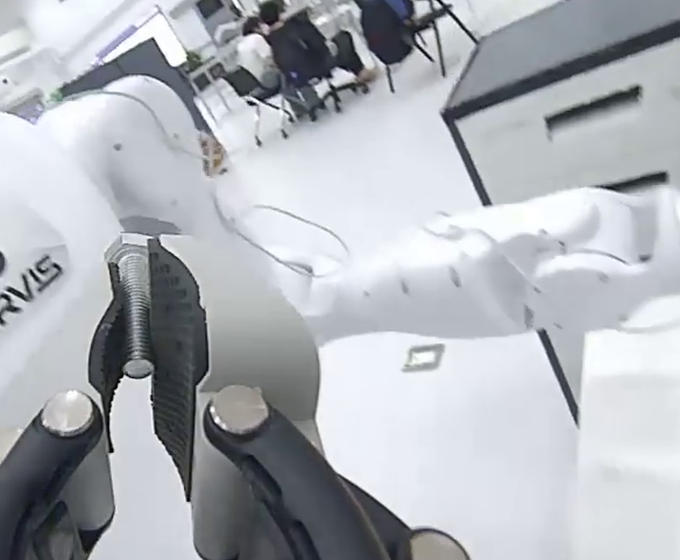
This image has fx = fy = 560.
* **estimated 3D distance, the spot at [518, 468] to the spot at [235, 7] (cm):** 546
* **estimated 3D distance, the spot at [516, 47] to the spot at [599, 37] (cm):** 18
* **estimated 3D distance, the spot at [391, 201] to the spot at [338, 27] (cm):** 196
